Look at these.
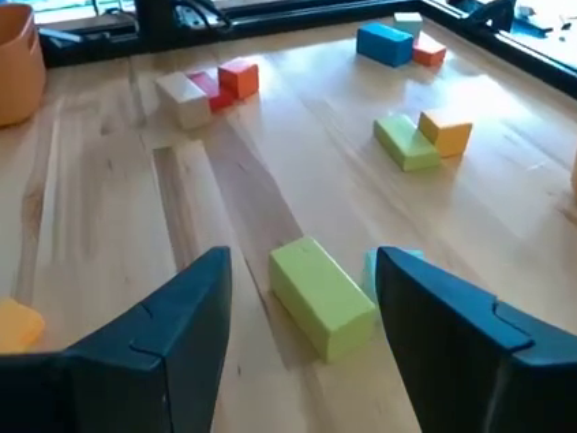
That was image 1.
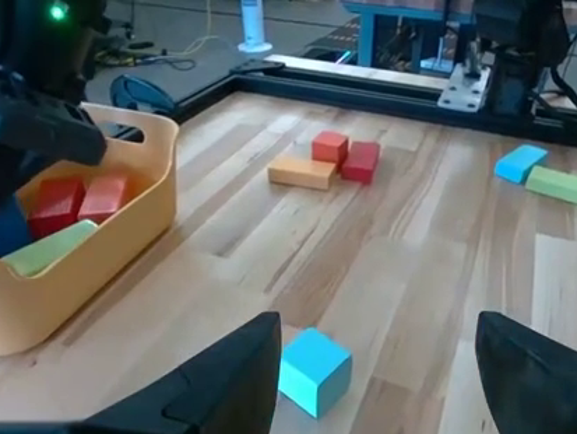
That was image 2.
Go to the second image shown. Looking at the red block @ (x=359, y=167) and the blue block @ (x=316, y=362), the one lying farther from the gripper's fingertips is the red block.
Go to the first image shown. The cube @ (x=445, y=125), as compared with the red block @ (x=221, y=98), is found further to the right in the image.
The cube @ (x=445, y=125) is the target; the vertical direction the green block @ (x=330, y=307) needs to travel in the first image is up.
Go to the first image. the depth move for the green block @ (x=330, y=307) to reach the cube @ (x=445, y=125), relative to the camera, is farther
